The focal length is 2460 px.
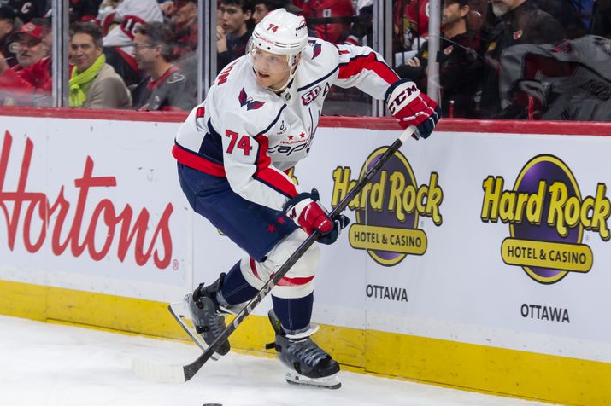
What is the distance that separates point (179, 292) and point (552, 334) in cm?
240

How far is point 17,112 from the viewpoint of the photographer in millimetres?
10460

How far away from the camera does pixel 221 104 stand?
777cm

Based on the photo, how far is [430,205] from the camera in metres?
8.03

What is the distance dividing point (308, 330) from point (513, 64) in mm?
1097

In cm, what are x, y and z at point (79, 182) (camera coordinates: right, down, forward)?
(-93, -9, 1009)

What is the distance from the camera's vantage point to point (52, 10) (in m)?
10.6

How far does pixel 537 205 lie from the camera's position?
24.5ft

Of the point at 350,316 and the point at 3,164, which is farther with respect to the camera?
the point at 3,164

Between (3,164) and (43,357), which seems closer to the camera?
(43,357)

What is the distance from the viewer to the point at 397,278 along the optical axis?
8187mm

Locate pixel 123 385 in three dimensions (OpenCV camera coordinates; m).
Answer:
(-0.59, 0.59, 7.97)

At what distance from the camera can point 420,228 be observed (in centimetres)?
807

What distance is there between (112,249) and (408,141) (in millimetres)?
2059

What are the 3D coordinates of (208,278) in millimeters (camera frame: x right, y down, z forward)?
(-364, 285, 9272)

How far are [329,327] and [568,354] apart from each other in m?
1.46

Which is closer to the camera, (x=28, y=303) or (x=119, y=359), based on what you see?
(x=119, y=359)

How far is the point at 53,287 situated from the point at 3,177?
63 cm

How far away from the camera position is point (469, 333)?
7800 mm

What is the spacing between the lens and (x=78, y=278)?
397 inches

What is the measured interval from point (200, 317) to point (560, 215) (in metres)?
1.65
